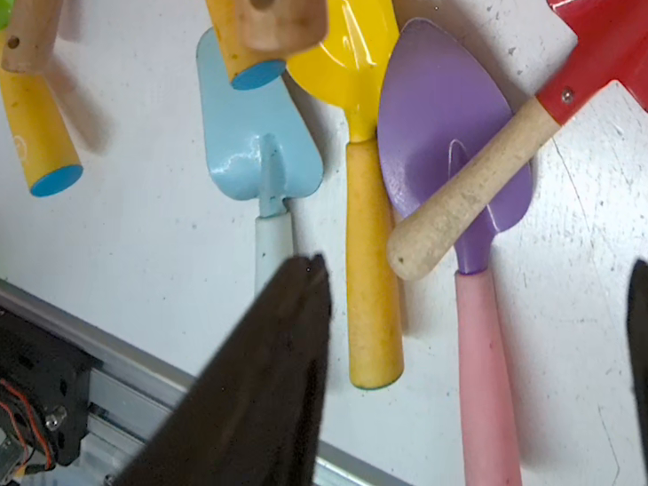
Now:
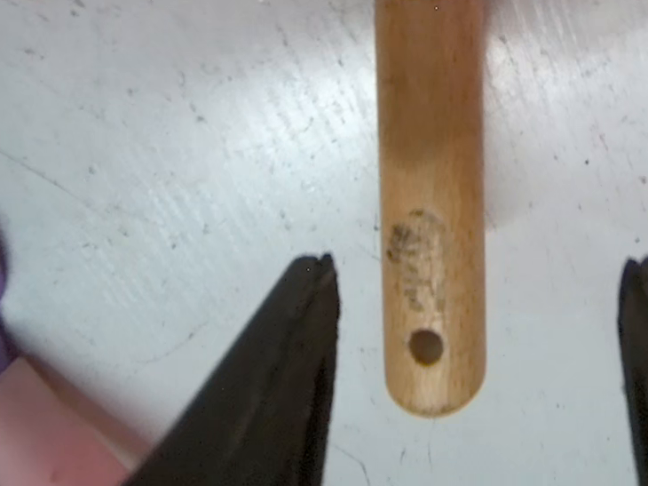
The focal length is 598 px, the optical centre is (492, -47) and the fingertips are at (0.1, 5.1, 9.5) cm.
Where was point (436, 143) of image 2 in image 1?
out of view
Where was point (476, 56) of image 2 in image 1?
out of view
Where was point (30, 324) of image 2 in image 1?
[503, 252]
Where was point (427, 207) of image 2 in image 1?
out of view
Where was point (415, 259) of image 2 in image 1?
out of view
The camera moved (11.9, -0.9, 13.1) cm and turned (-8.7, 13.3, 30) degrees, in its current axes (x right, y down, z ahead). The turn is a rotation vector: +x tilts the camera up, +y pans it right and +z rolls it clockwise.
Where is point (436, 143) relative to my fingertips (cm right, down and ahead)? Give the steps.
Same point in image 1: out of view, so can't triangulate
Depth by eye ≈ 11.7 cm
Right of the camera ≈ -1.1 cm
Down from the camera ≈ 3.5 cm
Offset = (right, down, depth) − fingertips = (-1.1, 3.5, 11.7) − (0.1, 5.1, 9.5) = (-1.2, -1.6, 2.2) cm
Between the fingers? no
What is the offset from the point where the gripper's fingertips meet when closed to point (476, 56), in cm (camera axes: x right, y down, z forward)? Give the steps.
Same point in image 1: out of view, so can't triangulate
Depth by eye ≈ 11.8 cm
Right of the camera = (x − centre x) × depth / focal length = (476 − 492) × 11.8 / 598 = -0.3 cm
Down from the camera = (y − centre y) × depth / focal length = (56 − (-47)) × 11.8 / 598 = 2.0 cm
Offset = (right, down, depth) − fingertips = (-0.3, 2.0, 11.8) − (0.1, 5.1, 9.5) = (-0.4, -3.1, 2.3) cm
Between the fingers? no
